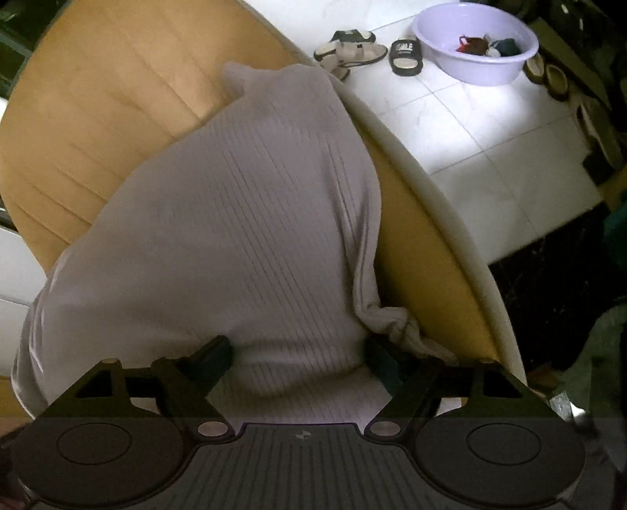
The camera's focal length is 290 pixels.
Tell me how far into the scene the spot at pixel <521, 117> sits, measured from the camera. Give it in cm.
It's about 67.5 centimeters away.
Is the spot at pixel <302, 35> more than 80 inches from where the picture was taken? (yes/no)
no
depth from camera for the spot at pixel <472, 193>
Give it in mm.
The spot at pixel <472, 193> sits about 723 millimeters away.
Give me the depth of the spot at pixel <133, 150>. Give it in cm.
21.6 centimeters from the camera.
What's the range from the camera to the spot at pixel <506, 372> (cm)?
Depth: 7.6 centimeters.
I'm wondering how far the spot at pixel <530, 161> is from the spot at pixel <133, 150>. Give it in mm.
They're about 991 millimeters apart.
